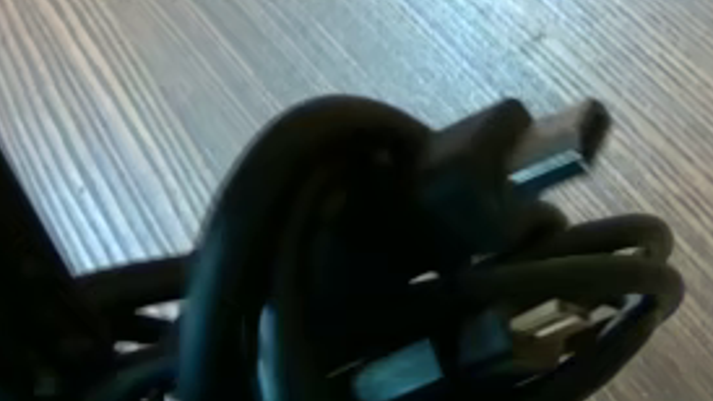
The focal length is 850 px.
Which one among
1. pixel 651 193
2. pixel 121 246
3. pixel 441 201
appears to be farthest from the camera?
pixel 121 246

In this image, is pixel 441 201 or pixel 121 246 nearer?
pixel 441 201

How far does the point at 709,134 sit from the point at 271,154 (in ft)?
0.698

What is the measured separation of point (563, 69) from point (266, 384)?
22.8cm

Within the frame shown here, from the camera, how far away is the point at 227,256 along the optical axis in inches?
3.63

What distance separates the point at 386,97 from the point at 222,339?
0.240 meters

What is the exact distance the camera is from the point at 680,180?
268 mm

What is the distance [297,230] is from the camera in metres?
0.094

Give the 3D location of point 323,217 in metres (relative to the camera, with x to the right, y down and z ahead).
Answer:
(-0.003, 0.002, 0.097)

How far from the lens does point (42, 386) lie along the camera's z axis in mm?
97

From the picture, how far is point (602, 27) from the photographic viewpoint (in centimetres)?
29.0

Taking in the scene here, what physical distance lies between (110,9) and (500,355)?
34.6cm

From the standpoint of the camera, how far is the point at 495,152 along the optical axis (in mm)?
101

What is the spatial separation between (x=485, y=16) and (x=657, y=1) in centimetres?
6.3

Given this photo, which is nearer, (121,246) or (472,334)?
(472,334)

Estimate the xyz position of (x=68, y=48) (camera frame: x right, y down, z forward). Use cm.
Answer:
(-13.7, -7.4, 41.1)

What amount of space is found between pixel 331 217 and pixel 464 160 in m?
0.017

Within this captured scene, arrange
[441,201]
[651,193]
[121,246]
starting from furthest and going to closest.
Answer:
[121,246] > [651,193] > [441,201]

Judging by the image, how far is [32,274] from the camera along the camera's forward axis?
9.6 centimetres

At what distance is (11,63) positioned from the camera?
1.404 ft

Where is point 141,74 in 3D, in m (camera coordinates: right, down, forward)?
(-0.096, -0.058, 0.386)

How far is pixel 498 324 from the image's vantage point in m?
0.104
